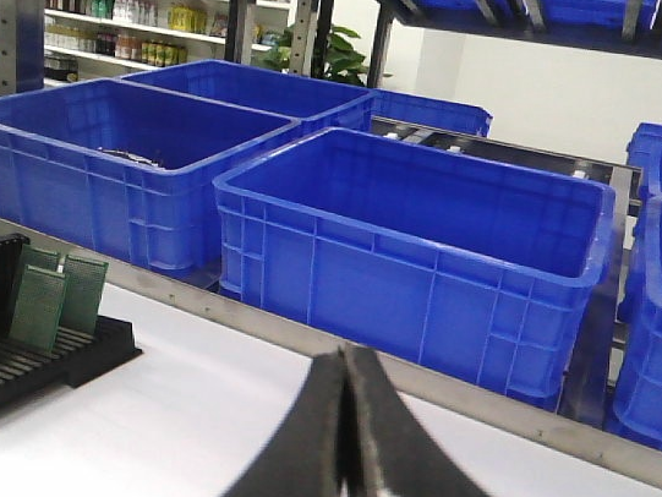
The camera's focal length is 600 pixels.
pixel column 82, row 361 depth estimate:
59.7 cm
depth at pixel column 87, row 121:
109.2 cm
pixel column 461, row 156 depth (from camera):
86.7 cm
